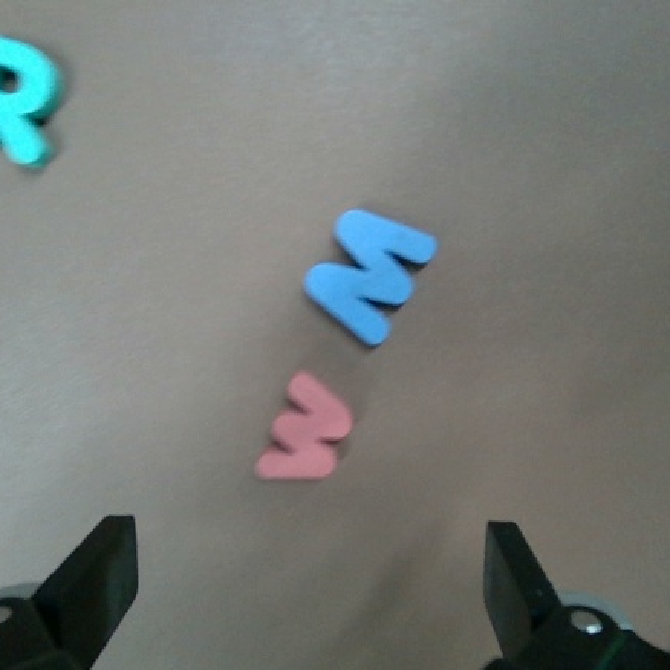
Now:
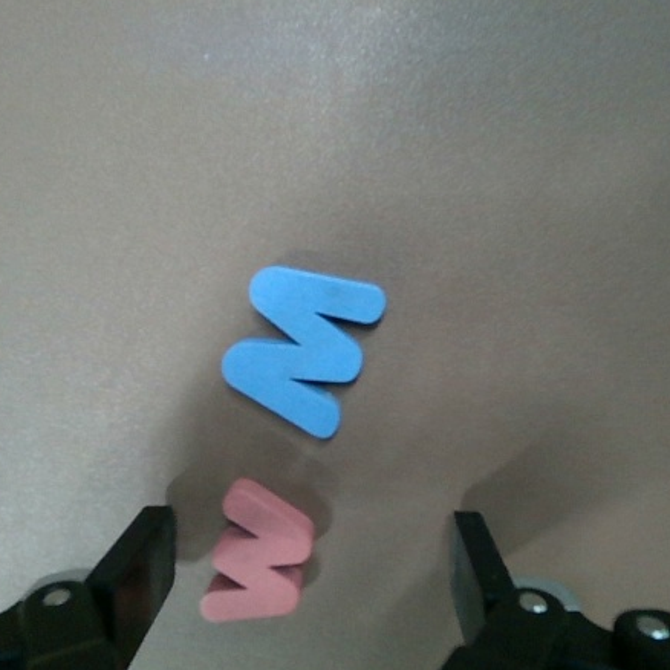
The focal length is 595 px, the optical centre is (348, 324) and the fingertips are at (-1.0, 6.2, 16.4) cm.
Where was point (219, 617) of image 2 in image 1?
[268, 474]
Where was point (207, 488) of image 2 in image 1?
[275, 374]
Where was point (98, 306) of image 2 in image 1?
[211, 220]
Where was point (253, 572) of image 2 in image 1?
[301, 442]
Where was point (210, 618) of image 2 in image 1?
[260, 475]
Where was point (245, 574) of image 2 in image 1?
[295, 442]
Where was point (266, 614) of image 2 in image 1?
[307, 476]
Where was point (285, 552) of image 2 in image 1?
[329, 430]
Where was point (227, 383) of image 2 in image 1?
[305, 294]
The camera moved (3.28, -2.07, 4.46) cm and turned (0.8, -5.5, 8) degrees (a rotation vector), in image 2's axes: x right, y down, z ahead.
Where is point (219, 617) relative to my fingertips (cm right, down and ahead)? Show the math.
Match in image 1: (268, 474)
Lens distortion: small
Corrected for the turn = (268, 474) rotated by (-0.8, 5.5, -8) degrees = (347, 488)
Parallax in y = 488 - 617 = -129 px
Pixels from centre = 488 - 324 = 164 px
Depth = (focal length * move down - pixels from centre * move ahead) / parallax = (595 * (-2.07) - 164 * 4.46) / (-129) = (-1231.65 - 731.44) / (-129) = -1963.09 / (-129) = 15.2 cm
Right of the camera = (x - centre x) * depth / focal length = (219 - 348) * 15.2 / 595 = -3.3 cm
Down from the camera = (y - centre y) * depth / focal length = (617 - 324) * 15.2 / 595 = 7.5 cm
From the fingertips = (right, down, depth) - fingertips = (-3.3, 7.5, 15.2) - (-1.0, 6.2, 16.4) = (-2.3, 1.3, -1.2) cm
Would the fingertips close on that exact spot? maybe
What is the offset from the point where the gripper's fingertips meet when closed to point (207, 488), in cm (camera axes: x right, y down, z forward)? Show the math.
Match in image 1: (275, 374)
Lens distortion: small
Corrected for the turn = (275, 374) rotated by (-0.8, 5.5, -8) degrees = (340, 388)
Parallax in x = 340 - 207 = 133 px
Pixels from centre = 340 - 348 = -8 px
Depth = (focal length * move right - pixels from centre * move ahead) / parallax = (595 * 3.28 - (-8) * 4.46) / 133 = (1951.6 - (-35.68)) / 133 = 1987.28 / 133 = 14.9 cm
Right of the camera = (x - centre x) * depth / focal length = (207 - 348) * 14.9 / 595 = -3.5 cm
Down from the camera = (y - centre y) * depth / focal length = (488 - 324) * 14.9 / 595 = 4.1 cm
From the fingertips = (right, down, depth) - fingertips = (-3.5, 4.1, 14.9) - (-1.0, 6.2, 16.4) = (-2.5, -2.1, -1.5) cm
Would the fingertips close on that exact spot? no
